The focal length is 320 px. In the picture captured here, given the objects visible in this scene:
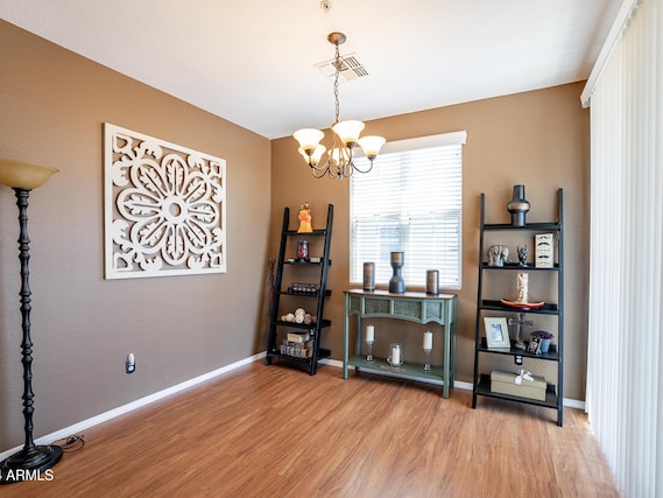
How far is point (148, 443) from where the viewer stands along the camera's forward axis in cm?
222

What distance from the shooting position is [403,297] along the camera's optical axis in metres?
2.97

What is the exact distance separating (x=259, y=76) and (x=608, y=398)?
337 cm

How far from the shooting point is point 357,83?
275 cm

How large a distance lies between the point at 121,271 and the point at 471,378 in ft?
10.5

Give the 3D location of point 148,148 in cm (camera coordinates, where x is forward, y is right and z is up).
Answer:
(281, -156, 86)

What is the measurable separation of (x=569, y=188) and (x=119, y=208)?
369cm

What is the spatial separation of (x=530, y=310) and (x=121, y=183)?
3411 millimetres

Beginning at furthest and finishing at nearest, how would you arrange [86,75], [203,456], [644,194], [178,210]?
[178,210], [86,75], [203,456], [644,194]

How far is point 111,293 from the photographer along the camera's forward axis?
2602 millimetres

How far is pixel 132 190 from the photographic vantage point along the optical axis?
8.84 ft

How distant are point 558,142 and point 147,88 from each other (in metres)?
3.57

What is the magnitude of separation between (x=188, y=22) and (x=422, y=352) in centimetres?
331

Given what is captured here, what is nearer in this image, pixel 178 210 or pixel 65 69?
pixel 65 69

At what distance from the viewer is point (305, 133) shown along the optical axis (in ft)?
6.75

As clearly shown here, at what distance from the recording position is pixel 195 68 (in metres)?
2.58

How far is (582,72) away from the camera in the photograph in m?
2.47

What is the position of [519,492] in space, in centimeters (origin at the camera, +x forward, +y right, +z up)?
(170, 102, -132)

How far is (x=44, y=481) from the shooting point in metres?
1.88

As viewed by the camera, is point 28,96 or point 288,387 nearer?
point 28,96

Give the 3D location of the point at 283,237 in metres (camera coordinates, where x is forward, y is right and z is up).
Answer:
(3.97, -0.58, 0.14)

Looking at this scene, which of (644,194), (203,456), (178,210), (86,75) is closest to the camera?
(644,194)
